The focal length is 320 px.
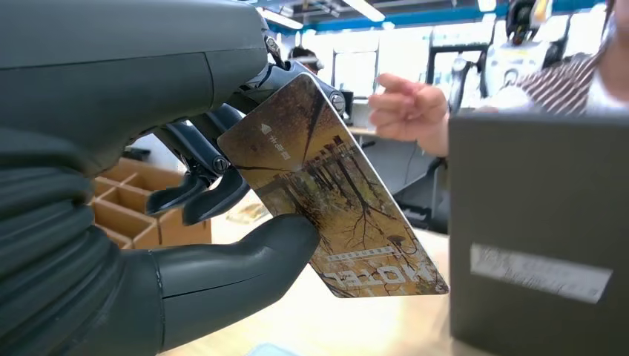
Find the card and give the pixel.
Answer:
[338, 200]

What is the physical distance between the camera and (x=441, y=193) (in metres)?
2.432
